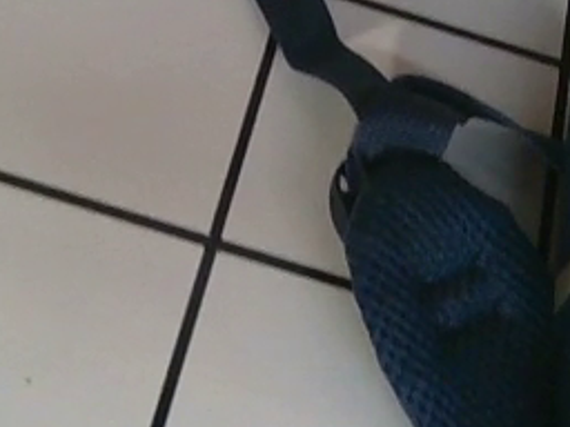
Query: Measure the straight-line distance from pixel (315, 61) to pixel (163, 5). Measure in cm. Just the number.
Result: 5.4
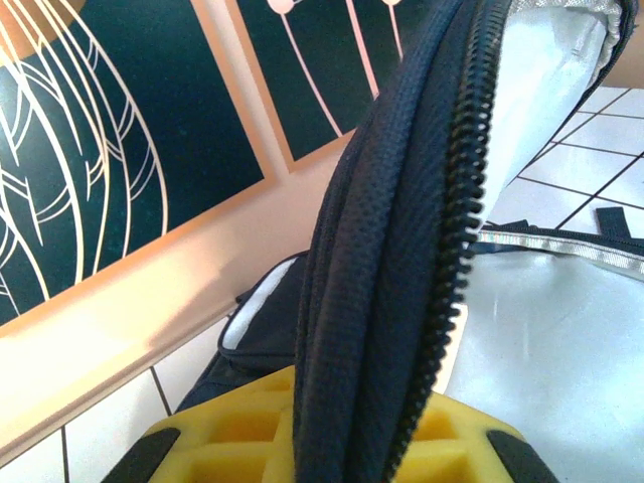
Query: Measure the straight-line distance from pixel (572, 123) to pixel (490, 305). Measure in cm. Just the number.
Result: 45.7
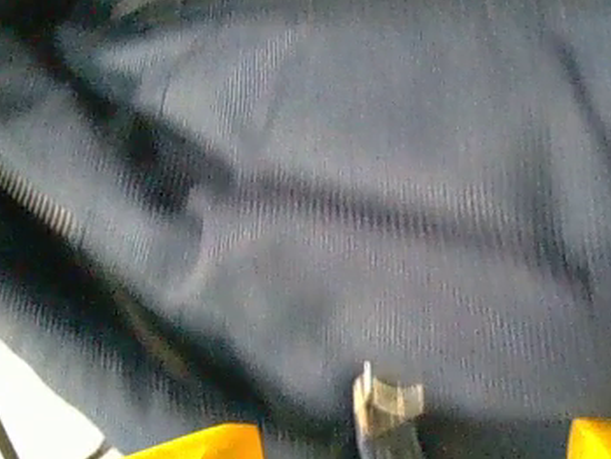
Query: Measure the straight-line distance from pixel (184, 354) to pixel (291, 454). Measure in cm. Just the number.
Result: 2.7
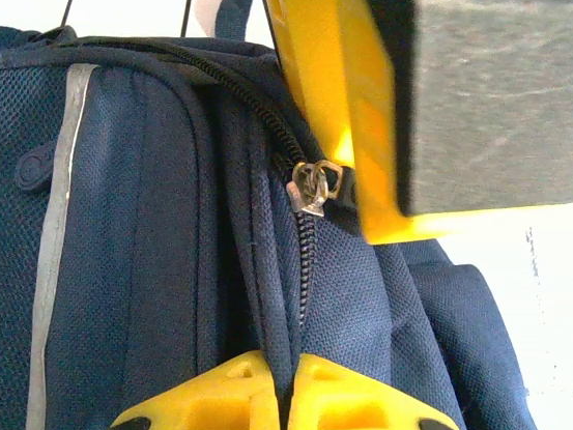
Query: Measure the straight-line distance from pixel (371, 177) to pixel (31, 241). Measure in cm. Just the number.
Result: 10.7
